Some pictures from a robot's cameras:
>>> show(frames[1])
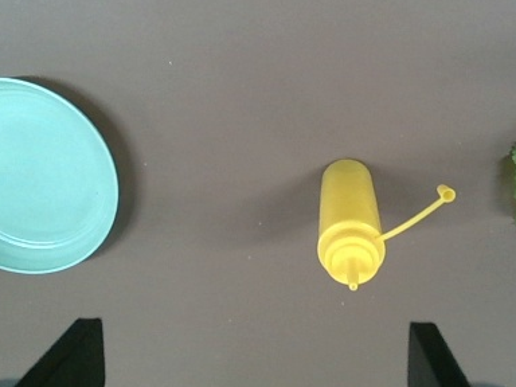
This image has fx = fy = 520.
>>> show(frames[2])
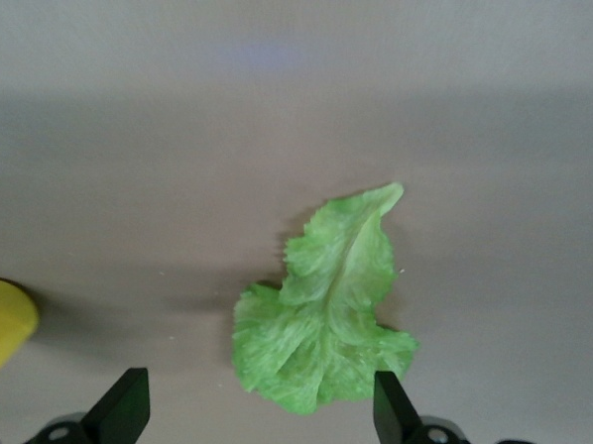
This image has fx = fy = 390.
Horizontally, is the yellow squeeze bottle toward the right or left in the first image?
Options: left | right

right

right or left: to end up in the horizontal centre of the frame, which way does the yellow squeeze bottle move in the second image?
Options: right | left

right

